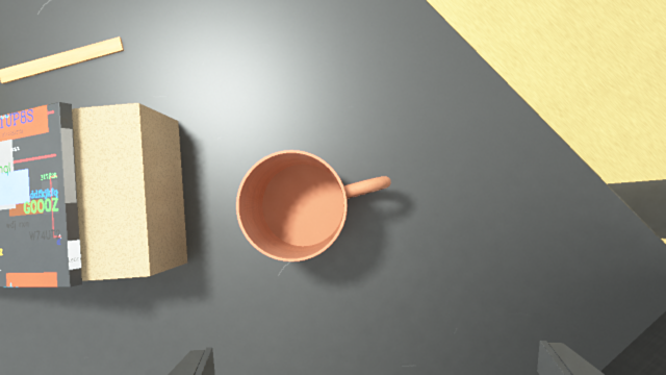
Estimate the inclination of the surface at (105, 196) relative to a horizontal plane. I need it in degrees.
~0 deg
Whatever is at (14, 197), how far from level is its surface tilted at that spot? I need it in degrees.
~23 deg
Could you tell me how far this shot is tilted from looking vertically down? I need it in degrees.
~3 deg
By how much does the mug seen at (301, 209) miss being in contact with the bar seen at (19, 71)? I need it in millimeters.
~190 millimeters
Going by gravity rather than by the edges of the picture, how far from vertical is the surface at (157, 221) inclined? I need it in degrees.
~0 deg
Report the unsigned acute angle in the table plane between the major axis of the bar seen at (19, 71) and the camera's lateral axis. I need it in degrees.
~14 deg
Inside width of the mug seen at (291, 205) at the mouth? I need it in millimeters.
~83 millimeters
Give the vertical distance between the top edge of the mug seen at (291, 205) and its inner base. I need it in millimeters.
~84 millimeters
